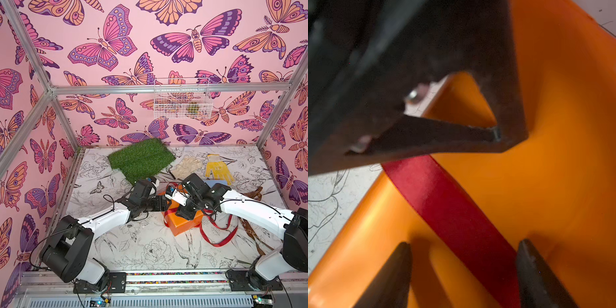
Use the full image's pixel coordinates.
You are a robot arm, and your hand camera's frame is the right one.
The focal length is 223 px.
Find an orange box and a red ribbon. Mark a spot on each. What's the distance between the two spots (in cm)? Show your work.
Orange box: pixel (615, 173), depth ≈ 9.6 cm
Red ribbon: pixel (448, 208), depth ≈ 9.5 cm
Gap across the image ≈ 7.3 cm
Depth gap = 9.6 - 9.5 = 0.1 cm
Straight-line distance = √(gap across the image² + depth gap²) = √(7.3² + 0.1²) = 7.3 cm
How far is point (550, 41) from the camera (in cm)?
9.9
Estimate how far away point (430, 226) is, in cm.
9.5
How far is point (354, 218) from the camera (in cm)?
9.7
